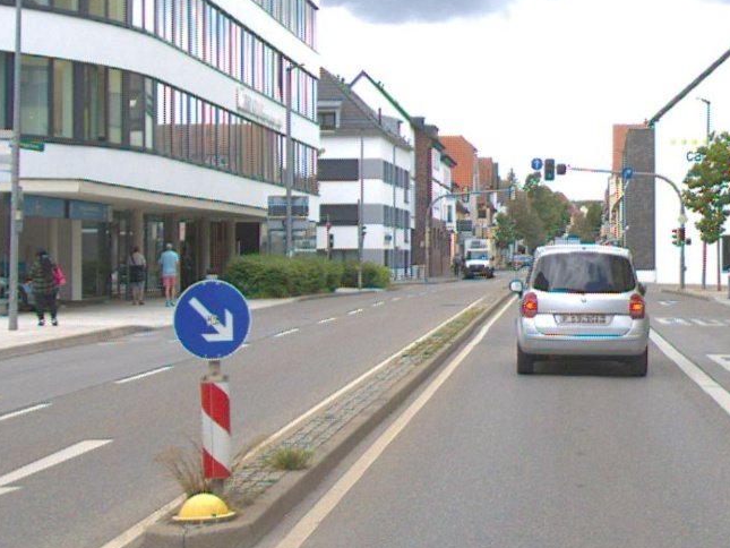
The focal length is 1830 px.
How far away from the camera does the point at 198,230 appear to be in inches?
2822

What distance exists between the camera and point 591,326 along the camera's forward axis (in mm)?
21710

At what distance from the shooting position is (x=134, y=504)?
11.3 m

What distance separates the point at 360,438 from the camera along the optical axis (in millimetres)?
14286

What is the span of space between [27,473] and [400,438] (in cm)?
301

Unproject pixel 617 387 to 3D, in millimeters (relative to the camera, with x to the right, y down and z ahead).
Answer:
(2823, 1218, 20355)

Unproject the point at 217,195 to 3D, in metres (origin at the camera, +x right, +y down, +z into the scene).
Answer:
(-5.53, -2.89, 71.53)

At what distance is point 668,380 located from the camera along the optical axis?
21.9m

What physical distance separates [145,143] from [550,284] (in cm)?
4023

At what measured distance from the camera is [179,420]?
686 inches

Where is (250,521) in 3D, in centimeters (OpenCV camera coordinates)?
(-58, 122, 967)

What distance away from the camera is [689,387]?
20376 millimetres

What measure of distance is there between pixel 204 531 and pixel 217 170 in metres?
62.3

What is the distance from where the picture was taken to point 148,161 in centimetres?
6073

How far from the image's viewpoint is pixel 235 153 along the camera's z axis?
76.9 meters
